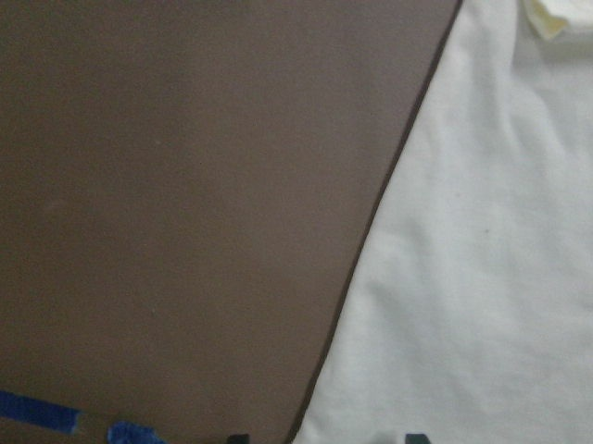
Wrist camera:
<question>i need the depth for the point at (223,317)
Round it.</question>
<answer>I'd estimate 0.16 meters.</answer>
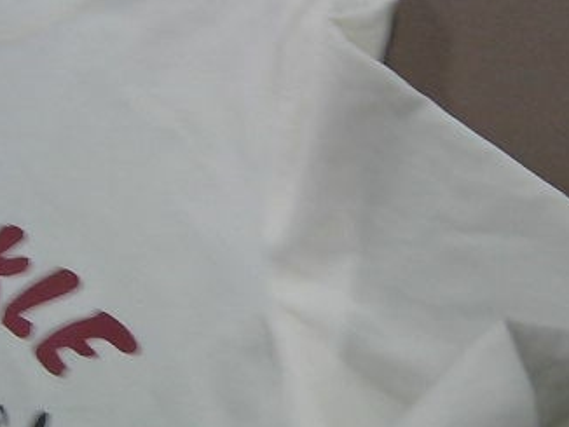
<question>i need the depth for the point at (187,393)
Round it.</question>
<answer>I'd estimate 0.35 meters.</answer>
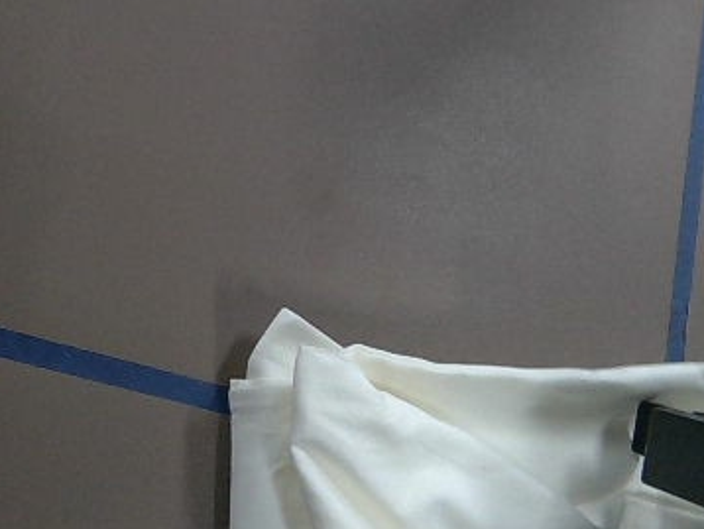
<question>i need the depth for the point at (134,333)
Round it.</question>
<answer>I'd estimate 0.33 meters.</answer>
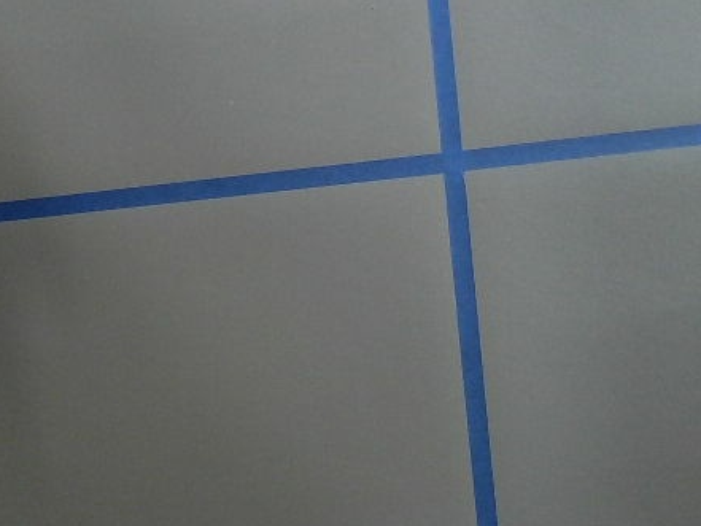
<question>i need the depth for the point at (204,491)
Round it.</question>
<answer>I'd estimate 0.37 meters.</answer>
